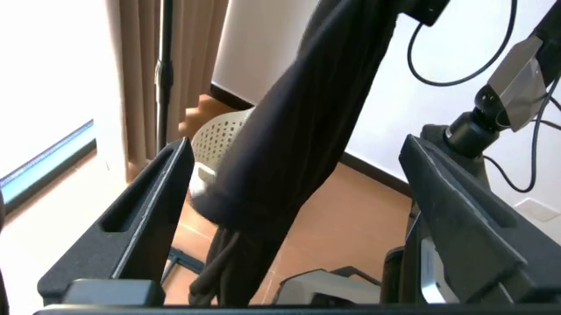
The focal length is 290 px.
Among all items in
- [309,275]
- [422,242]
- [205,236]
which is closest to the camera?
[422,242]

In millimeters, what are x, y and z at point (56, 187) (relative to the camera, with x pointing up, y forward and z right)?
(-125, 1148, -909)

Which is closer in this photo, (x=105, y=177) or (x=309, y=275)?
(x=309, y=275)

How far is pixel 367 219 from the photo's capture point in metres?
1.523

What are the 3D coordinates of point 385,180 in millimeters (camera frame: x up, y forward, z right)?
(-143, 1737, 656)

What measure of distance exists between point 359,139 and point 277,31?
75.4 centimetres

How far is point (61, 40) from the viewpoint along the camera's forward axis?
1.000m

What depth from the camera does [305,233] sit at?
134.8cm

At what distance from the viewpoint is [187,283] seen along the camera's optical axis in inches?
41.12

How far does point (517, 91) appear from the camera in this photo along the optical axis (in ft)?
1.677

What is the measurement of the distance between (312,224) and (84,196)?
1010mm

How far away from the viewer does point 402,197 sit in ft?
5.654

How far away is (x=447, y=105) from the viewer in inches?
54.04

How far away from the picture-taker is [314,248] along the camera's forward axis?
1.306 meters

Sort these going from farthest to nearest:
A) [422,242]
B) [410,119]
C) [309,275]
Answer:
[410,119] > [309,275] > [422,242]

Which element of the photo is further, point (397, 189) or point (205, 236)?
point (397, 189)

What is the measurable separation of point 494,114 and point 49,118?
147.6cm

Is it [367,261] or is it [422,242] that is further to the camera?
[367,261]

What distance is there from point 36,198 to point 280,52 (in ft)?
4.158

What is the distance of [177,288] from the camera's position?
3.358ft

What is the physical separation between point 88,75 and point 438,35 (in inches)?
53.32

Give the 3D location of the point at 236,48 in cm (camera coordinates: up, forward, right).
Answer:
(60.6, 157.2, -23.4)

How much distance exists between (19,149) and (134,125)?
0.461 meters
